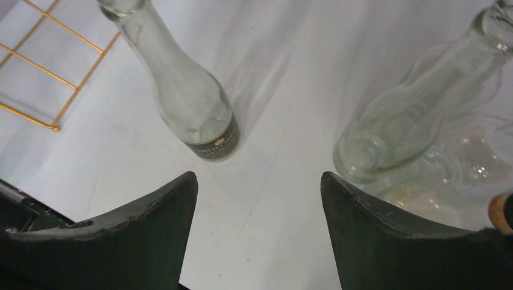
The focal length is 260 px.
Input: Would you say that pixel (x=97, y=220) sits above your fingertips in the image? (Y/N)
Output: N
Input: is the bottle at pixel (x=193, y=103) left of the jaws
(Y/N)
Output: Y
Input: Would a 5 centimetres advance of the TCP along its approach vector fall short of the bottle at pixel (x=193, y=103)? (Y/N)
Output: Y
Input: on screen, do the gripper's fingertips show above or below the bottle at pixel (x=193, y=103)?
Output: below
